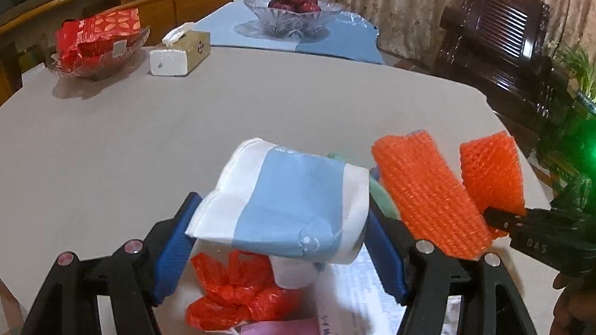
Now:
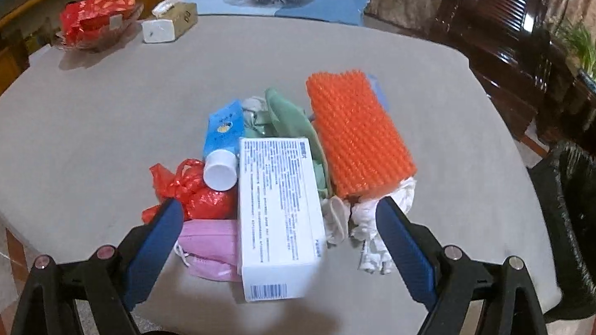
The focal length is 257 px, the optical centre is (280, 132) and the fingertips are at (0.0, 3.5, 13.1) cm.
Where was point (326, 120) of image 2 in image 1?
[403, 195]
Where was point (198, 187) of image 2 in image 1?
[262, 286]
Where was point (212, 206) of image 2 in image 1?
[281, 306]
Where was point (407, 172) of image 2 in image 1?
[485, 245]
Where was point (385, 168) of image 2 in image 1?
[467, 245]
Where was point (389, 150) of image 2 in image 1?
[469, 227]
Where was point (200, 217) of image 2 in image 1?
[268, 318]
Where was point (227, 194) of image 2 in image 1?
[298, 292]
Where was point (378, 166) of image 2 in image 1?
[461, 244]
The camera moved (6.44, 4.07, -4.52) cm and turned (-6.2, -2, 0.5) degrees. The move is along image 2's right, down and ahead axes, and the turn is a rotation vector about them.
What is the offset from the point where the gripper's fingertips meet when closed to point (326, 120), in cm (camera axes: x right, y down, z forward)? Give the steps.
Same point in image 1: (403, 195)
Lens distortion: too large to triangulate
Depth ≈ 23.0 cm
Right of the camera = (x − centre x) × depth ÷ focal length = (326 − 280) × 23.0 ÷ 257 = 4.1 cm
Down from the camera = (y − centre y) × depth ÷ focal length = (120 − 132) × 23.0 ÷ 257 = -1.1 cm
Offset = (right, down, depth) − fingertips = (4.1, -1.1, 23.0) − (0.0, 3.5, 13.1) = (4.1, -4.6, 9.9) cm
Between the fingers? no
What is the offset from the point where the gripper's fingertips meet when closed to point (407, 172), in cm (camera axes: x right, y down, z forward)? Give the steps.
Same point in image 1: (485, 245)
Lens distortion: too large to triangulate
Depth ≈ 18.7 cm
Right of the camera ≈ 10.2 cm
Down from the camera ≈ 3.2 cm
Offset = (right, down, depth) − fingertips = (10.2, 3.2, 18.7) − (0.0, 3.5, 13.1) = (10.2, -0.3, 5.6) cm
Between the fingers? no
